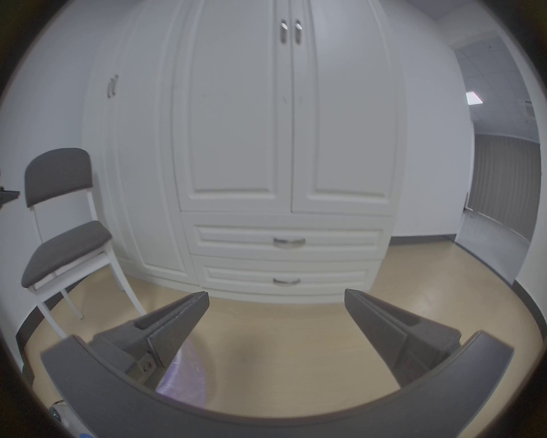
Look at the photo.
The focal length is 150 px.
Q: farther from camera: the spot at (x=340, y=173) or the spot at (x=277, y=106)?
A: the spot at (x=340, y=173)
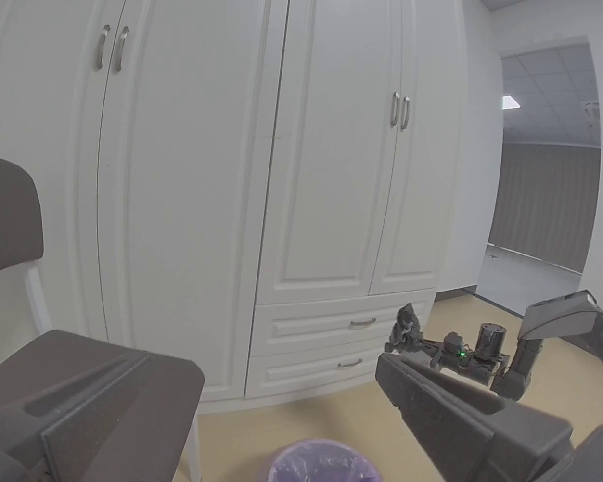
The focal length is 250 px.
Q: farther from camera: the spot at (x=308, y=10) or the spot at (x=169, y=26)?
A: the spot at (x=308, y=10)
